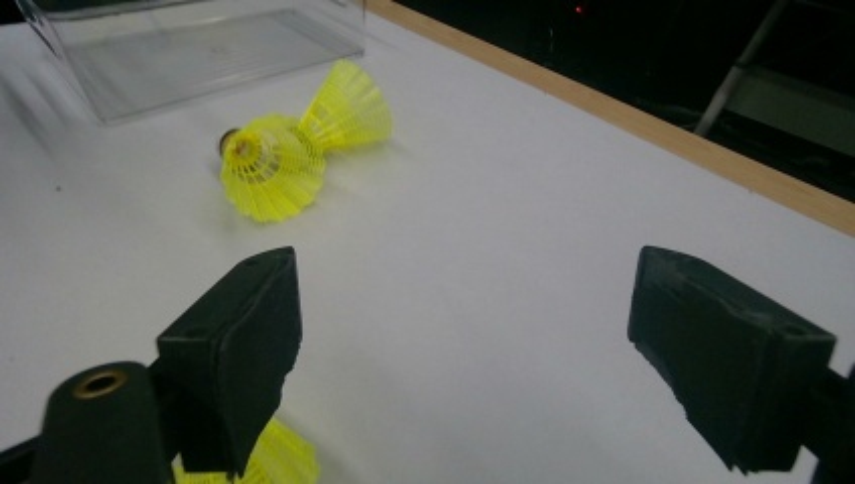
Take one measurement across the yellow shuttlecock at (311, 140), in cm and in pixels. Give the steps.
Real size ≈ 12.8 cm
Endpoints: (226, 196), (382, 95)
Size in pixels = √((382 - 226)² + (196 - 95)²) = 186 px
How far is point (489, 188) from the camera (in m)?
0.316
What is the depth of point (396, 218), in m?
0.283
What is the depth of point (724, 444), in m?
0.069
